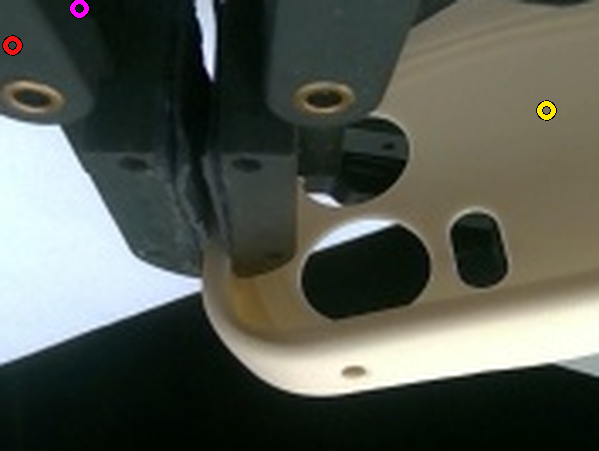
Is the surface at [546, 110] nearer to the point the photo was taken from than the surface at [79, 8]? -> nope
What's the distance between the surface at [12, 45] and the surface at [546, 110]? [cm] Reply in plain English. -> roughly 9.3 centimetres
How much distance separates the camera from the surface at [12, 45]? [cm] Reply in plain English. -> Close to 6.4 centimetres.
